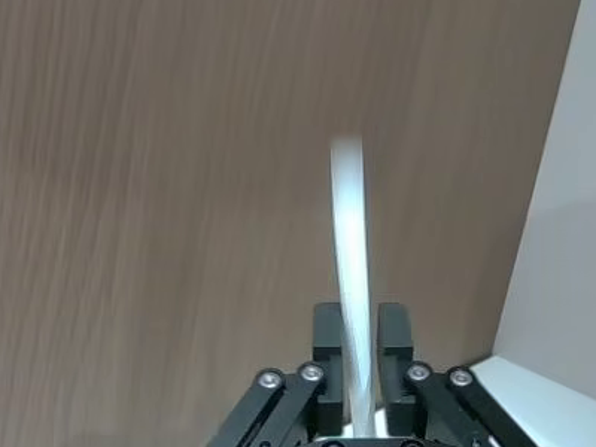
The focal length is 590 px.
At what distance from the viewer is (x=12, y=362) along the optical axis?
0.28 m

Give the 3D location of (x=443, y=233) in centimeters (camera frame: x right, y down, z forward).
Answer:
(13.8, 0.9, 54.9)

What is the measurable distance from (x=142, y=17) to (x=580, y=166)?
0.47 meters

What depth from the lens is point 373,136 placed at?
0.43 m

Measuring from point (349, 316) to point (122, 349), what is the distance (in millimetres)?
198

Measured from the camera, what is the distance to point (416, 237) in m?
0.52

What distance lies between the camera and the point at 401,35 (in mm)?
414

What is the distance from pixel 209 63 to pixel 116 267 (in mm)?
116

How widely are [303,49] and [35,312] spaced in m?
0.21

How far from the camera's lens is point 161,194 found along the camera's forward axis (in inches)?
12.38

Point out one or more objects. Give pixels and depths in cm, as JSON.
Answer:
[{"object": "straw", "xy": [353, 271], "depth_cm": 16.7}]

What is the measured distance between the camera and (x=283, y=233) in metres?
0.39

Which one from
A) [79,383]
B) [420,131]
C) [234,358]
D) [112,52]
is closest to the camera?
[112,52]

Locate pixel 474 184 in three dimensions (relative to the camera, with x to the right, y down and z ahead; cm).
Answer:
(17.2, -3.8, 55.9)

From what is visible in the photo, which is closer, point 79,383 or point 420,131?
point 79,383

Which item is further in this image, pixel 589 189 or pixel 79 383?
pixel 589 189

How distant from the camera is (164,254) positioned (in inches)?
12.91

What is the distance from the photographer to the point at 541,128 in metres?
0.63
